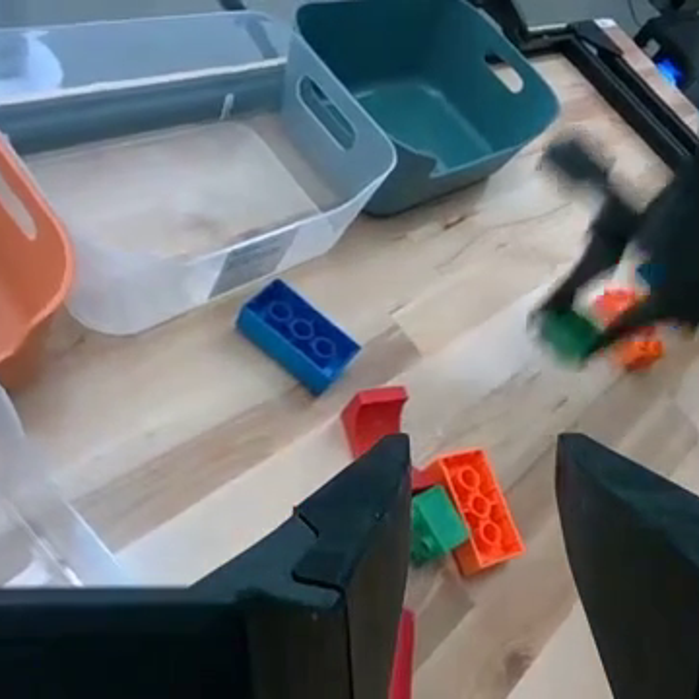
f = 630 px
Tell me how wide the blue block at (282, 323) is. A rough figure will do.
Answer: roughly 4 centimetres
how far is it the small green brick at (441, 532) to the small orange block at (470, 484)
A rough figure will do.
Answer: Roughly 5 centimetres.
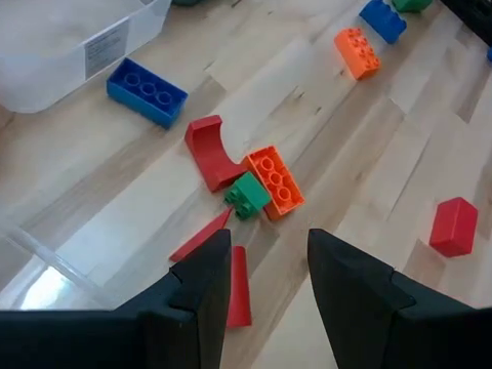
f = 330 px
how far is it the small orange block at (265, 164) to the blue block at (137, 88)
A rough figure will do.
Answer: Roughly 14 centimetres.
